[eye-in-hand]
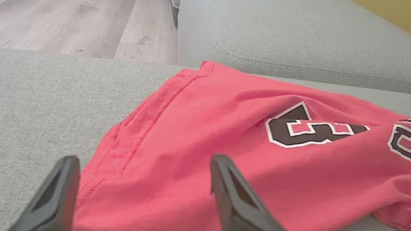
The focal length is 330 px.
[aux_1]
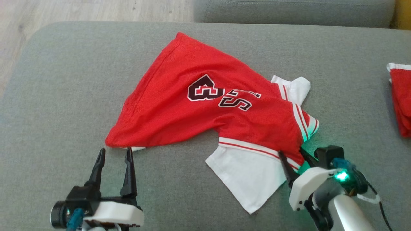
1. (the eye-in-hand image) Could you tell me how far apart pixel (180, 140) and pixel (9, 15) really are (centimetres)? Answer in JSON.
{"estimate_cm": 173.5}
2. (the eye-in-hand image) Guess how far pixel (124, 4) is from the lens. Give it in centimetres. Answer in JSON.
{"estimate_cm": 207.8}
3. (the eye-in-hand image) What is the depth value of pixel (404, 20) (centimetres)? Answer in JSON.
{"estimate_cm": 107.7}
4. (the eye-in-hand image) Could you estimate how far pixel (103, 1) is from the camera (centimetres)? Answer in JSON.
{"estimate_cm": 208.3}
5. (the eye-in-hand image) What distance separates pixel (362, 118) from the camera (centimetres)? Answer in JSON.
{"estimate_cm": 34.0}
